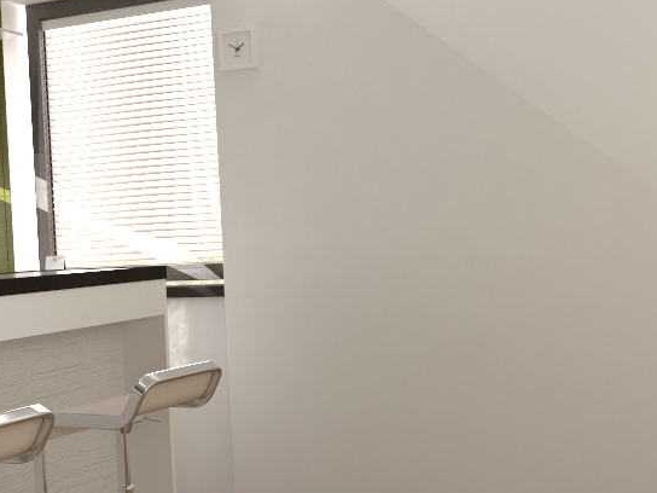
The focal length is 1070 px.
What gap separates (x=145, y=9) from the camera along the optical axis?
5.19 m

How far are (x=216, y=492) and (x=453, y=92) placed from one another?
211 centimetres

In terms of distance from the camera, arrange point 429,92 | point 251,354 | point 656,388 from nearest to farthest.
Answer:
point 656,388 → point 429,92 → point 251,354

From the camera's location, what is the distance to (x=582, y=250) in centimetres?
416

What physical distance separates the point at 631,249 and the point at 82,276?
6.67 ft

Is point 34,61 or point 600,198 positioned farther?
point 34,61

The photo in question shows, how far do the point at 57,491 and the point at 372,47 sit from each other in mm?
2164

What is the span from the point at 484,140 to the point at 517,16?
0.49m

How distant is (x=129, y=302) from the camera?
402 centimetres

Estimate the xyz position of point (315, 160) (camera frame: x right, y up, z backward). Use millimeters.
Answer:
(-56, 367, -4567)

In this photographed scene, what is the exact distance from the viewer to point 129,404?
2.96 meters

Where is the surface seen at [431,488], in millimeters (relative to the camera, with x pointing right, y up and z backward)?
(422, -993, -4413)

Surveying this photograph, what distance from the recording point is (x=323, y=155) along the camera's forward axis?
4554 millimetres

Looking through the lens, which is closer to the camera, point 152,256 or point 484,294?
point 484,294

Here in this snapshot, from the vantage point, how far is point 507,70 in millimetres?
4247

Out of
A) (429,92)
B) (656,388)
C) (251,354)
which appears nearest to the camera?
(656,388)

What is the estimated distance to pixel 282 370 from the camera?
465 cm

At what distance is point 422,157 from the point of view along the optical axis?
4.39 metres

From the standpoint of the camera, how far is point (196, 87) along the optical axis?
512 centimetres

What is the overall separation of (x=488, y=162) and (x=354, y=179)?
0.57 metres

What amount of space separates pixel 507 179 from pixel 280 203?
986 millimetres

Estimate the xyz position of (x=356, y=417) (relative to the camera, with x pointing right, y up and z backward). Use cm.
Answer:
(12, -72, -453)
